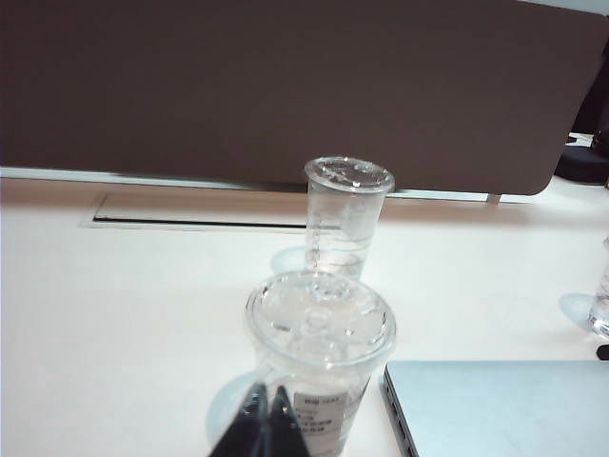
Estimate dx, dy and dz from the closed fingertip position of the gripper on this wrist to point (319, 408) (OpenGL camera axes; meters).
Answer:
(0.013, -0.068, -0.160)

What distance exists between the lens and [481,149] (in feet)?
2.501

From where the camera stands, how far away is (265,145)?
69.6 cm

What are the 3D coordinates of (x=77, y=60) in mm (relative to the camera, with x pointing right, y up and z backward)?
(-320, 230, -590)

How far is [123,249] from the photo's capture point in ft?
1.751

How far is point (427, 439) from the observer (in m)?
0.319

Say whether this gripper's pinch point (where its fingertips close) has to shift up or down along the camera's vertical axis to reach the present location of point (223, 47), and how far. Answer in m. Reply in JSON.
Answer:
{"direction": "up", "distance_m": 0.294}

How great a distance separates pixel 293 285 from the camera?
11.30 inches

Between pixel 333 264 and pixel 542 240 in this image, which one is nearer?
pixel 333 264

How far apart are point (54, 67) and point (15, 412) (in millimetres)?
468

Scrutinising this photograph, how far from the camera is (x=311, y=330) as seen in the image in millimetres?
252

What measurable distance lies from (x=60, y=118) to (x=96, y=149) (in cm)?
6.2

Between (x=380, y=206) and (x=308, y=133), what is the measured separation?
293 mm

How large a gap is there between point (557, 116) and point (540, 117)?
0.098 feet

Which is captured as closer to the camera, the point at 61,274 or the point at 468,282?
the point at 61,274

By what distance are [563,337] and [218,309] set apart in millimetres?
385

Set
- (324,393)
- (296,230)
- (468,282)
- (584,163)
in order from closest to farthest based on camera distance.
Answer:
(324,393) → (468,282) → (296,230) → (584,163)

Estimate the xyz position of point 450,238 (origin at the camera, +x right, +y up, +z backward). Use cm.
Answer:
(21.8, -1.4, -68.3)

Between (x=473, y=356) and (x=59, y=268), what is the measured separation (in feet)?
1.497

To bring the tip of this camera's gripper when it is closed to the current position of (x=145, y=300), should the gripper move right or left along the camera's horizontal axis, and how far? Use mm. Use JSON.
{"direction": "left", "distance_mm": 166}

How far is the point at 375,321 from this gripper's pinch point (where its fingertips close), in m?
0.178

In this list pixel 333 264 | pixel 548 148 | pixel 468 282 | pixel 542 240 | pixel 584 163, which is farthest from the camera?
pixel 584 163

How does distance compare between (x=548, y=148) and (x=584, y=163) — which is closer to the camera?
(x=548, y=148)

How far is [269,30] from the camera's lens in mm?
605

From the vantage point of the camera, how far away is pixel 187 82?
626 mm

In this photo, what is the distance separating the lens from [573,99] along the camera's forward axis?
73.6 centimetres

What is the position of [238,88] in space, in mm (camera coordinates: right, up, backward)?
(-110, 210, -641)
